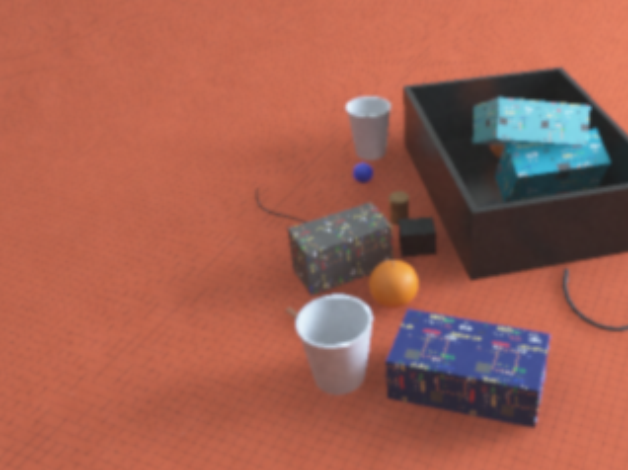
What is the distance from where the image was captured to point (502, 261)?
105.4 cm

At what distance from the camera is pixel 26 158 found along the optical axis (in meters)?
1.46

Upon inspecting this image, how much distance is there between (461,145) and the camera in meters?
1.36

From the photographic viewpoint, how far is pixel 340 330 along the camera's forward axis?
3.121 ft

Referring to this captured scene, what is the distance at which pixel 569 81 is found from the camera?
128.8cm

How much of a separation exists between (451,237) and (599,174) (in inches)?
10.26

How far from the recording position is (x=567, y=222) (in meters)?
1.03

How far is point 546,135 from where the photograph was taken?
111.3 centimetres

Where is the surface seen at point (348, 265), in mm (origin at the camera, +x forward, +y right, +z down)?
(1072, 49, 43)

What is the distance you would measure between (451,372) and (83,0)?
167.7cm

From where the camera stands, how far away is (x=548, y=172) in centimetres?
111.6

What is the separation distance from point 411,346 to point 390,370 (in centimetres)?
3.8

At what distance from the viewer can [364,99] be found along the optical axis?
135.2 centimetres

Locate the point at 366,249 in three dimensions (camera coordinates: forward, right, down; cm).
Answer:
(107.0, 7.4, 2.1)

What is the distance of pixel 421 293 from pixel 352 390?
197 millimetres

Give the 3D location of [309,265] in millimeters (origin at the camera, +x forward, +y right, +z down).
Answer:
(1043, -5, 41)
